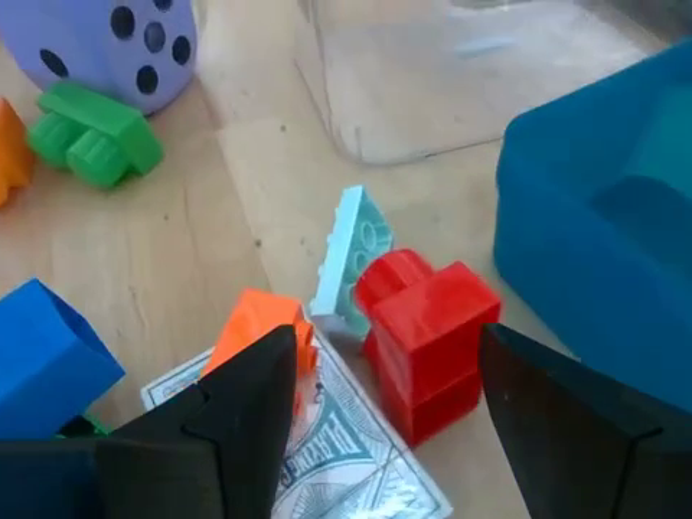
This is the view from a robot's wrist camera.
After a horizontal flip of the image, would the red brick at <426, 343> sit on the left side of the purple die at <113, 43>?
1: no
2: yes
2
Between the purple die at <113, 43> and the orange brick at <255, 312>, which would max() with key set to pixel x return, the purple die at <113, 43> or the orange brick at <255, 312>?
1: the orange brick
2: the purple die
1
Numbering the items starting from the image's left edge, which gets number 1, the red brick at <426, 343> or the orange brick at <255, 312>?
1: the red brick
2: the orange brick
2
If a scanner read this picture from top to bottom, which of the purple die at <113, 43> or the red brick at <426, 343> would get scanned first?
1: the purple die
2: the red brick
1
